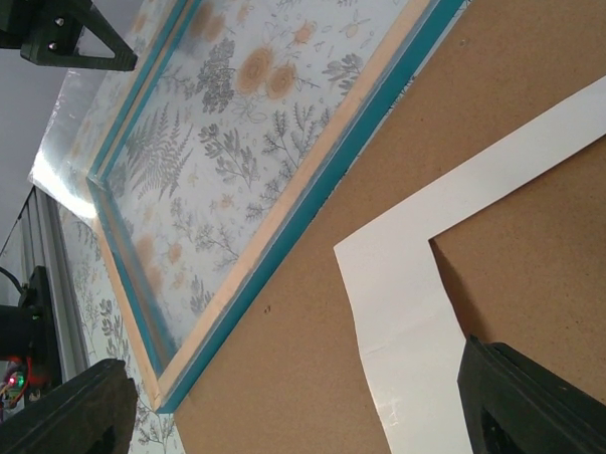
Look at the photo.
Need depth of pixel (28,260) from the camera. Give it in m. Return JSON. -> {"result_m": 0.629}
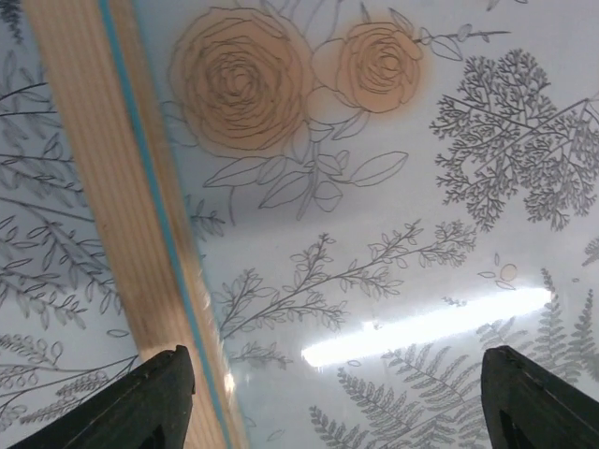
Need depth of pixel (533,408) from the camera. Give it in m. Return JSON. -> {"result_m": 0.068}
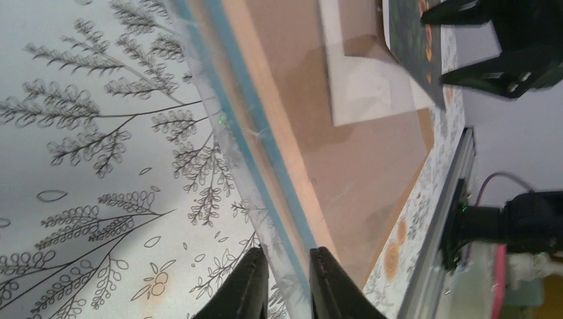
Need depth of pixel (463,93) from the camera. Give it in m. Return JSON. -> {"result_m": 0.672}
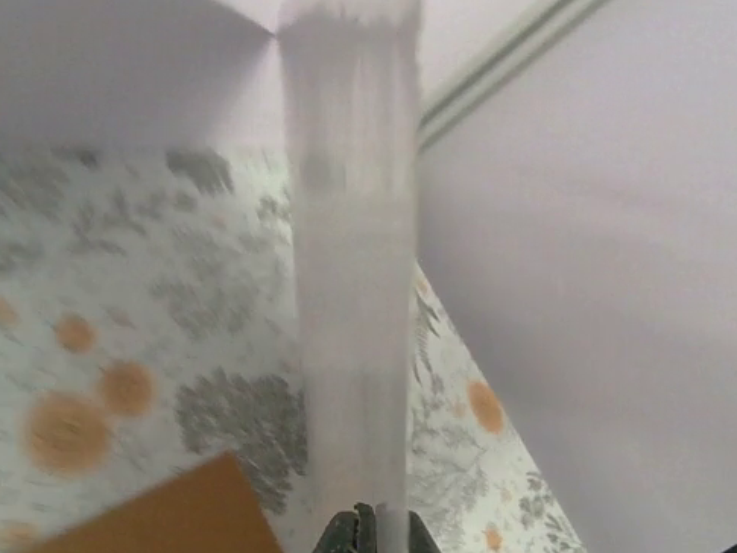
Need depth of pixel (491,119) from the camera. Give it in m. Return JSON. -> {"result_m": 0.616}
